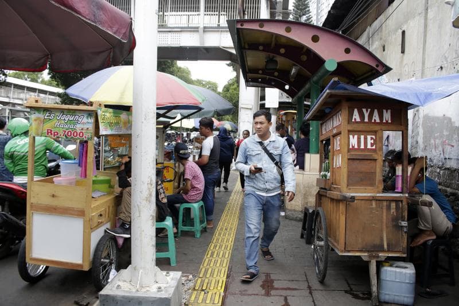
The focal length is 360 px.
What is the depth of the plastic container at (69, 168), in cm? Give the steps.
Endpoints: (60, 168), (80, 168)
Actual size: about 23.8 cm
Apparent size = 80 - 60 = 20 px
Depth = focal length * actual size / apparent size = 360 * 23.8 / 20 = 428.4 cm
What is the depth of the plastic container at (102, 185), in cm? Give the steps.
Endpoints: (92, 185), (111, 185)
Actual size: about 23.0 cm
Apparent size = 111 - 92 = 19 px
Depth = focal length * actual size / apparent size = 360 * 23.0 / 19 = 435.8 cm
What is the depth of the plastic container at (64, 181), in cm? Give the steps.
Endpoints: (53, 181), (75, 181)
Actual size: about 26.0 cm
Apparent size = 75 - 53 = 22 px
Depth = focal length * actual size / apparent size = 360 * 26.0 / 22 = 425.5 cm
